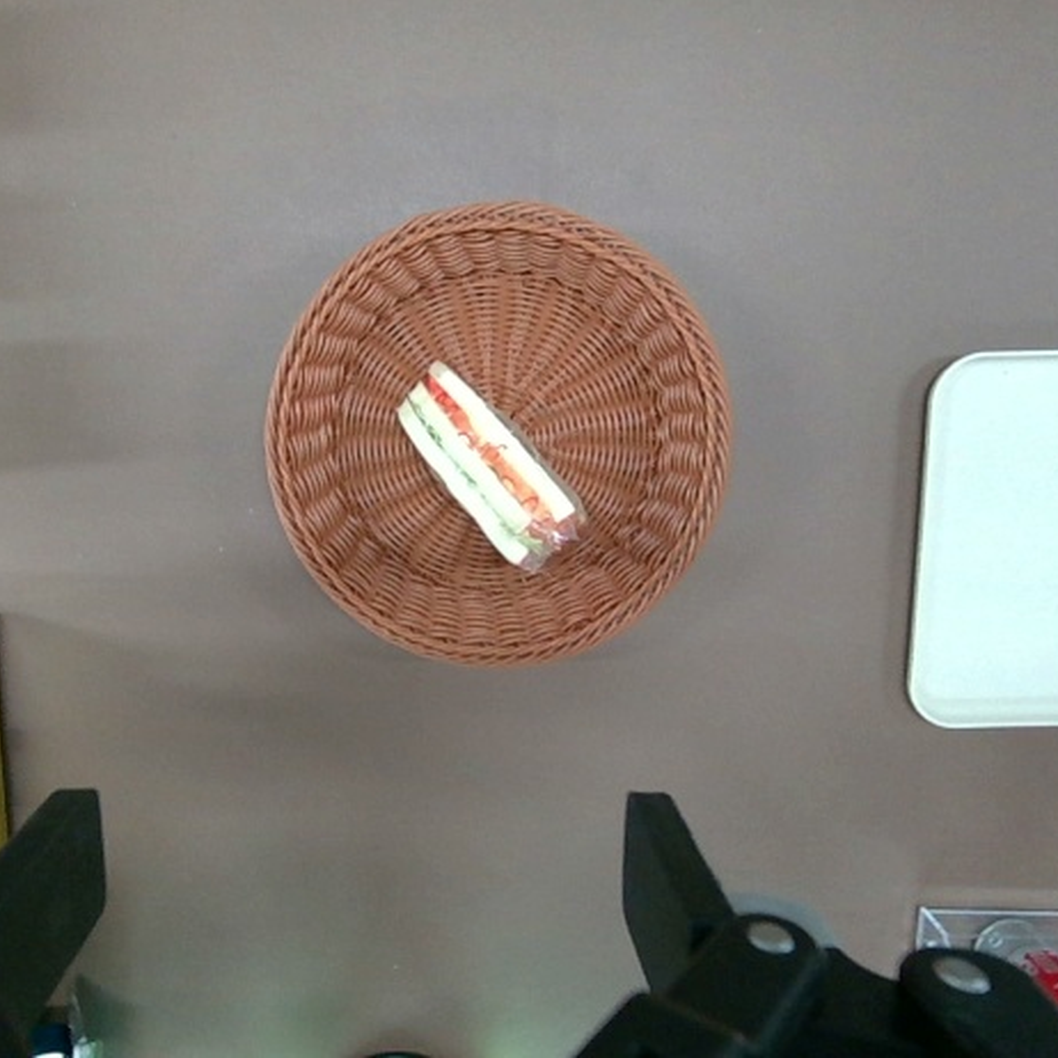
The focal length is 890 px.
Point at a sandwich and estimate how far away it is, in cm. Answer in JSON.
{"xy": [491, 470], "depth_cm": 52.3}
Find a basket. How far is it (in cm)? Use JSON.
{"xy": [340, 532], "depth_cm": 60.5}
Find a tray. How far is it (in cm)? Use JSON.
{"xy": [1052, 532], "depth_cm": 61.2}
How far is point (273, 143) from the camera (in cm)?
58.6
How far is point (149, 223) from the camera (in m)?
0.598
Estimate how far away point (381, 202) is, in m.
0.590
